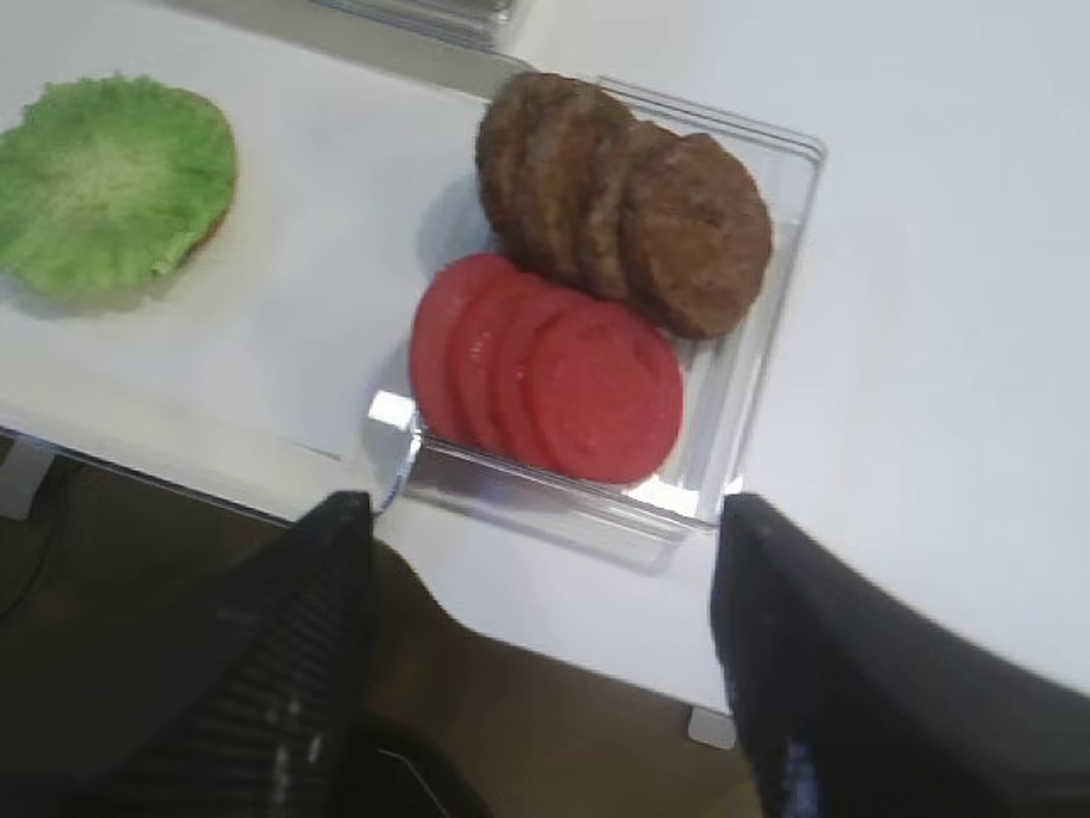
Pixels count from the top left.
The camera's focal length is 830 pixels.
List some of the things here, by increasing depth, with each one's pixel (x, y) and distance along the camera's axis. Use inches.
red tomato slice: [440, 309], 13.0 in
red tomato slice: [518, 432], 13.1 in
red tomato slice: [472, 350], 13.1 in
brown meat patty: [504, 130], 13.5 in
brown meat patty: [562, 149], 13.9 in
red tomato slice: [605, 397], 14.0 in
brown meat patty: [598, 232], 14.1 in
clear plastic tray: [641, 525], 14.5 in
brown meat patty: [697, 230], 14.8 in
green lettuce leaf: [106, 184], 15.5 in
white cutting board: [356, 181], 16.7 in

